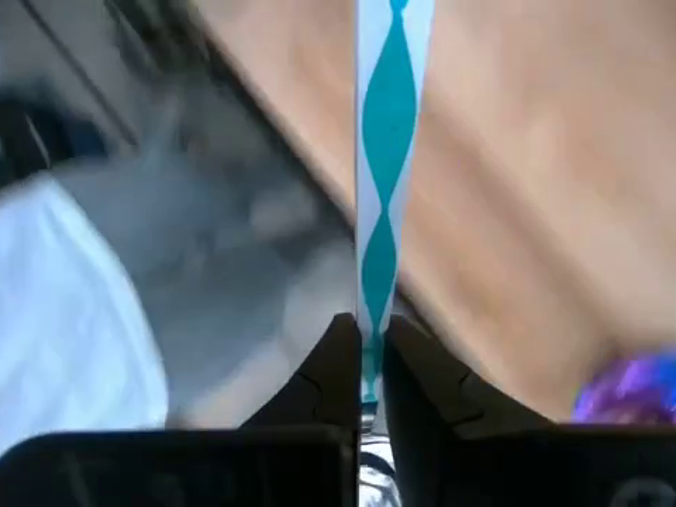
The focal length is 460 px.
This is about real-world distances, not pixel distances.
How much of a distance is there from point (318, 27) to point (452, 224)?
0.138 m

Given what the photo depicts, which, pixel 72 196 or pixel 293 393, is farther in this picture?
pixel 72 196

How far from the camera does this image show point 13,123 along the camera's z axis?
120.7 cm

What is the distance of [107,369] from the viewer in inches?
22.07

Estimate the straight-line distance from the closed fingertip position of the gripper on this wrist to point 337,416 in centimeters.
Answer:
4.9

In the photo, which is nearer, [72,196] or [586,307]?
[586,307]

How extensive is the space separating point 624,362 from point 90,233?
23.13 inches

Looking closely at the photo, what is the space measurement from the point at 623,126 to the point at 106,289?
0.571 metres

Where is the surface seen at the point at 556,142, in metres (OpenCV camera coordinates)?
(0.102, -0.052, 0.213)

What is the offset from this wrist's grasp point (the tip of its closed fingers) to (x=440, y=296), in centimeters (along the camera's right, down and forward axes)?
(5.6, 0.9, 18.3)

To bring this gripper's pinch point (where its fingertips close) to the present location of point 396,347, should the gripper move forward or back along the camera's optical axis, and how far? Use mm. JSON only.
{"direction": "back", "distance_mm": 24}

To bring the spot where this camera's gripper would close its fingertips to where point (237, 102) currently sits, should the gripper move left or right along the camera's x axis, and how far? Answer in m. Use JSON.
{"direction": "left", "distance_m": 0.082}

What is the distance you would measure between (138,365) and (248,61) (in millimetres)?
443

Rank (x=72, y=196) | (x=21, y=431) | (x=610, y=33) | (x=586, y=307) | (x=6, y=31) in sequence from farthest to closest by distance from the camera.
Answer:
(x=6, y=31)
(x=72, y=196)
(x=21, y=431)
(x=586, y=307)
(x=610, y=33)

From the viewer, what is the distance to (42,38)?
207.5 cm

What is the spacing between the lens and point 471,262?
268 millimetres

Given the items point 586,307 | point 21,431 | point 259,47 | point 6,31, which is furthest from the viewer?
point 6,31

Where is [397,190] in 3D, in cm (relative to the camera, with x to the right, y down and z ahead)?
(1.0, -1.1, 7.7)

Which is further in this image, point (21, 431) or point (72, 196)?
point (72, 196)

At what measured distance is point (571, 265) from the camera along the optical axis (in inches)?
9.20

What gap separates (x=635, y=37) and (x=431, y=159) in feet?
0.345

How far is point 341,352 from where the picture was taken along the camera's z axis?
3.24 inches

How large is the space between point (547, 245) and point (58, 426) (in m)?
0.545

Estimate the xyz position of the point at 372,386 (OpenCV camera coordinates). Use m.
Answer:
(0.007, 0.028, 0.095)

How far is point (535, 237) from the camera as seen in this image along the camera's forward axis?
0.239m

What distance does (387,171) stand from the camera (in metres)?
0.075

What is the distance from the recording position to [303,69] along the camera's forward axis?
28.2cm
